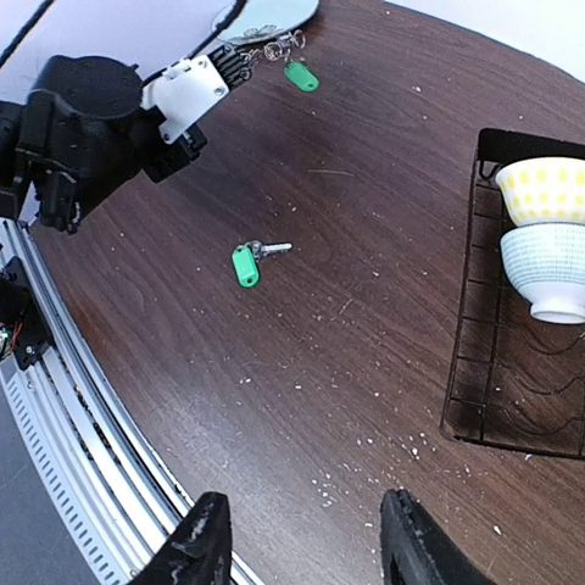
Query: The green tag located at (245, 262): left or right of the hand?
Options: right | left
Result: left
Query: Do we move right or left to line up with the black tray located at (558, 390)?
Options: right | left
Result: right
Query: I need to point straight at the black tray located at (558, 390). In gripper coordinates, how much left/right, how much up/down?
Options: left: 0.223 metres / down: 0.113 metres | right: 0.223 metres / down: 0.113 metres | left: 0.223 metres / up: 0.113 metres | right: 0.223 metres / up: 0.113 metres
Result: right: 0.223 metres / down: 0.113 metres
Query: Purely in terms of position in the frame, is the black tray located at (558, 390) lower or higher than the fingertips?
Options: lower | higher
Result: higher
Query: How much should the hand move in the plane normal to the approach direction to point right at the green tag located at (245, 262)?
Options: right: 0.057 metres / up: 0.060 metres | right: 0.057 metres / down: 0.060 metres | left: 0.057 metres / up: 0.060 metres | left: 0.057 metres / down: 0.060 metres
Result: left: 0.057 metres / down: 0.060 metres
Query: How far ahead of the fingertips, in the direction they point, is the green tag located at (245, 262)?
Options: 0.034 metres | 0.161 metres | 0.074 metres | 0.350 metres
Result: 0.350 metres
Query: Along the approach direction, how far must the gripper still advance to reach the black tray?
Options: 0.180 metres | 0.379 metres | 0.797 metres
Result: 0.180 metres
